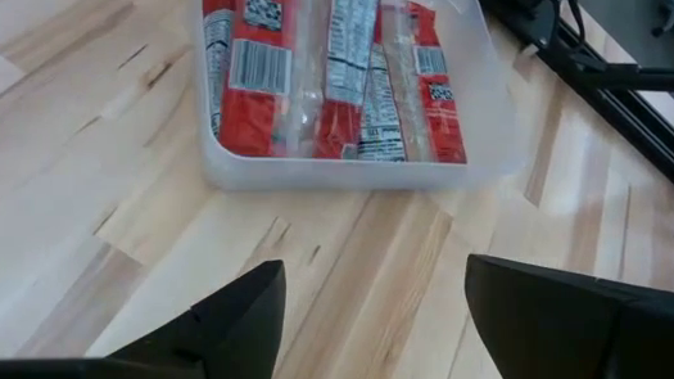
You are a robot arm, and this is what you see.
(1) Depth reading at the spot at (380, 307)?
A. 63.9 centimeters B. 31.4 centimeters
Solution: B
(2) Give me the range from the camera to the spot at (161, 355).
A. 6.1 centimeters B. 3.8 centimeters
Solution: A
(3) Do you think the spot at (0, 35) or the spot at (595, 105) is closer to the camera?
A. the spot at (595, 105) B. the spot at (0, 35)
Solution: B
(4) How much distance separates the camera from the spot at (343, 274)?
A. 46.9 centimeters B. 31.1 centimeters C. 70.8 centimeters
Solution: B
